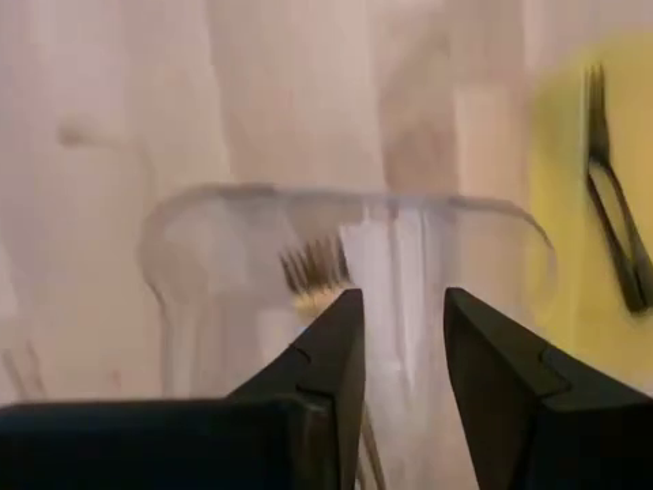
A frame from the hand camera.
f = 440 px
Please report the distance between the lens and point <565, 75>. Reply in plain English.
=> It's 0.266 metres away.
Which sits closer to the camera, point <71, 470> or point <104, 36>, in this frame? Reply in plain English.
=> It looks like point <71, 470> is nearer.
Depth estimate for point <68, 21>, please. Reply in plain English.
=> Its depth is about 0.258 metres.
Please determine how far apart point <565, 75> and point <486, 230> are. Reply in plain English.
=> Just about 0.109 metres.
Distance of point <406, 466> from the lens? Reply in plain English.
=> Point <406, 466> sits about 0.316 metres away.
